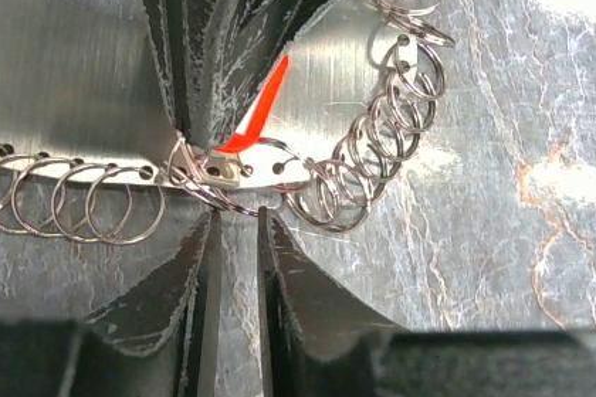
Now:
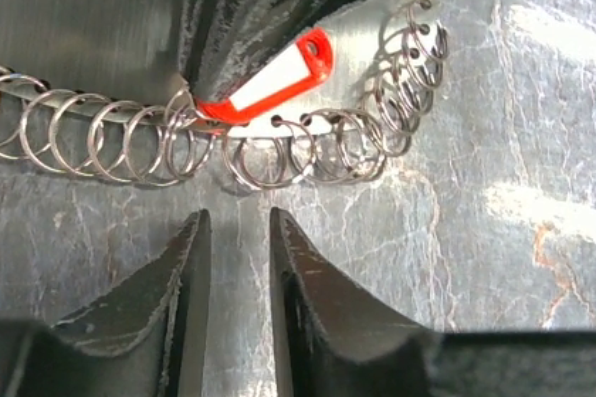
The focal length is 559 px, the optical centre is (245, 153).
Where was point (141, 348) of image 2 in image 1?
on the gripper
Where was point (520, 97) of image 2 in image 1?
[485, 35]
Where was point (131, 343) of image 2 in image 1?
on the gripper
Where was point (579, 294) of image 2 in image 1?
[574, 231]
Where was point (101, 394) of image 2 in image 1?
on the gripper
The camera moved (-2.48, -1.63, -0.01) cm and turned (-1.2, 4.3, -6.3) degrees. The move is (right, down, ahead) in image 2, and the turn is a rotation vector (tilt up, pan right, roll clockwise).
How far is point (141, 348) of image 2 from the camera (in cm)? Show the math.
In image 1: it moves with the camera, so can't triangulate
Depth by eye ≈ 6.9 cm
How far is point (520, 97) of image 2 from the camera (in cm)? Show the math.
In image 1: (485, 35)
Lens distortion: small
Corrected for the turn = (485, 35) rotated by (1.2, -4.3, 6.3) degrees = (449, 51)
Disparity in x = 449 − 520 = -71 px
Pixels from centre = 449 − 245 = 204 px
Depth = (focal length × move right − pixels from centre × move ahead) ÷ disparity = (559 × (-2.48) − 204 × (-0.01)) ÷ (-71) = (-1386.32 − (-2.04)) ÷ (-71) = -1384.28 ÷ (-71) = 19.5 cm
